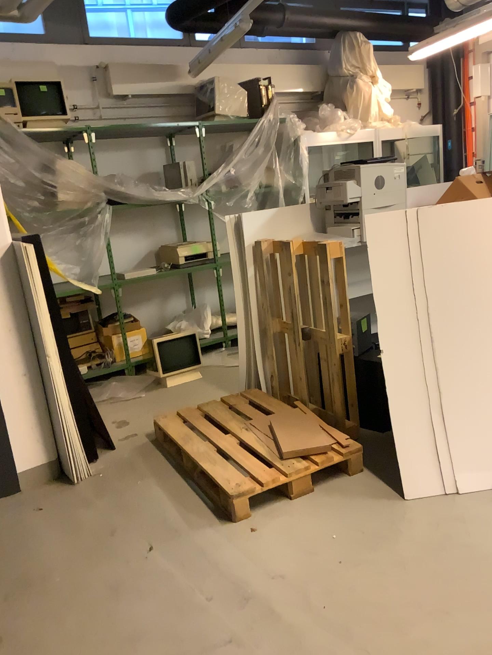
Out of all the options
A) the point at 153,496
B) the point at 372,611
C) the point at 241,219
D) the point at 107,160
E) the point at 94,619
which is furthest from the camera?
the point at 107,160

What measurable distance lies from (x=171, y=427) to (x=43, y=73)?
3.11 metres

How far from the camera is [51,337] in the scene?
3.01 metres

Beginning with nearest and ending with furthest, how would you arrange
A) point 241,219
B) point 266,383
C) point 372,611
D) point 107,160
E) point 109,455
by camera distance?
point 372,611, point 109,455, point 241,219, point 266,383, point 107,160

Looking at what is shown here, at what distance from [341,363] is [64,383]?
1.60m

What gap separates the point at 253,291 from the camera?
384cm

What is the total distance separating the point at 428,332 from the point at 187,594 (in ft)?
5.34

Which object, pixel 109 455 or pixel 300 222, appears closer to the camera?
pixel 109 455

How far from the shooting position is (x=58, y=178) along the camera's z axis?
14.3ft

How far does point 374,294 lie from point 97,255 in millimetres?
2810

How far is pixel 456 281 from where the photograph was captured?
2.67 meters

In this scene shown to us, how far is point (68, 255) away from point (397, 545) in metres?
3.40

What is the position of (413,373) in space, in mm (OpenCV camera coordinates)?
(826, 228, 2700)

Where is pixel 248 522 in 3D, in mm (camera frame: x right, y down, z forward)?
(13, 922, 2589)

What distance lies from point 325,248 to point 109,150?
257cm

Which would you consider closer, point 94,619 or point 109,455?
point 94,619

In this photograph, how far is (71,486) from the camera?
315 centimetres

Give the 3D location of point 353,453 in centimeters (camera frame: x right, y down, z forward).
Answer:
(57, 67, 290)

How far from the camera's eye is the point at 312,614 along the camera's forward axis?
2002 mm

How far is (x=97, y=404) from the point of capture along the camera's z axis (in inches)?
171

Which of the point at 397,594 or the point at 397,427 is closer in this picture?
the point at 397,594

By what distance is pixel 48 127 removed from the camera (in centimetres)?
441

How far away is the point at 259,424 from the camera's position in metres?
3.32
